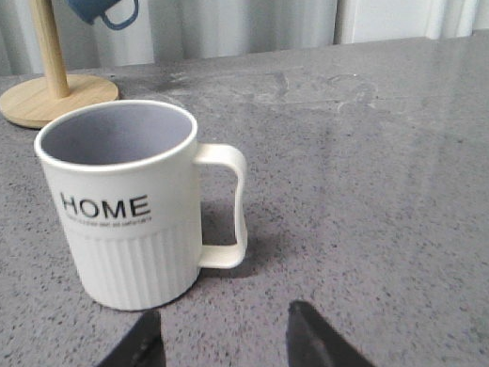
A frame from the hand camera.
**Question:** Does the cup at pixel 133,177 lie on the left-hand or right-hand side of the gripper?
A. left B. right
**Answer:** A. left

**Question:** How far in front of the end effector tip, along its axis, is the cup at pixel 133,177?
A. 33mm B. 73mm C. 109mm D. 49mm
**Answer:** C. 109mm

